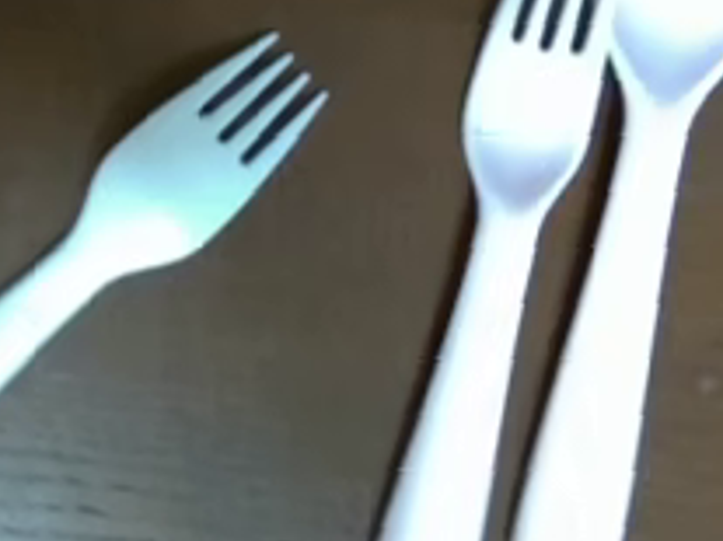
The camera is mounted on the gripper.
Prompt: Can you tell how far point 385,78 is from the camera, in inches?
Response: 9.3

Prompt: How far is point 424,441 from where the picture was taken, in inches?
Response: 9.6

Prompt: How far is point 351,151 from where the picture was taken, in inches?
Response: 9.3

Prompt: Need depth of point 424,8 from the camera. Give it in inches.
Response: 9.4

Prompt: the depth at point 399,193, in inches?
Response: 9.5

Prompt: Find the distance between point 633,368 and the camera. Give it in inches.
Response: 9.8

